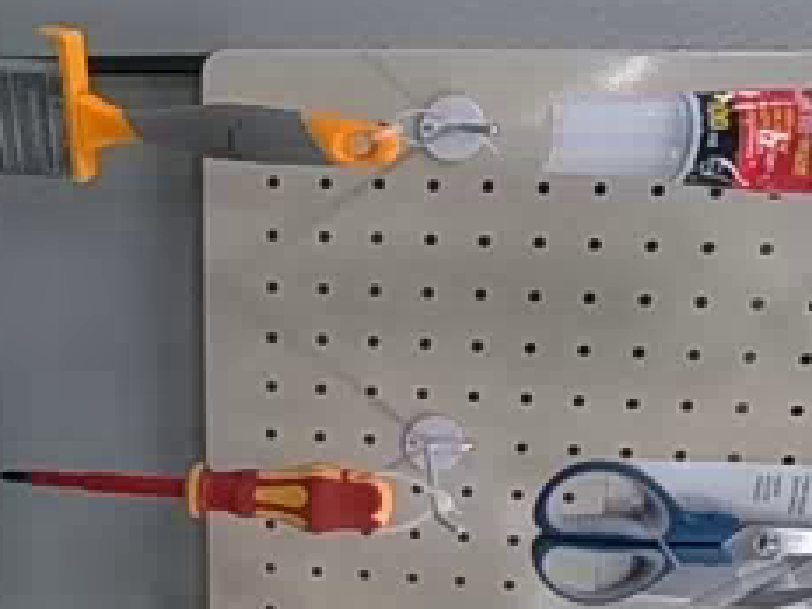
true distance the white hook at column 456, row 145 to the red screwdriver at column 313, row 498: 19.3 centimeters.
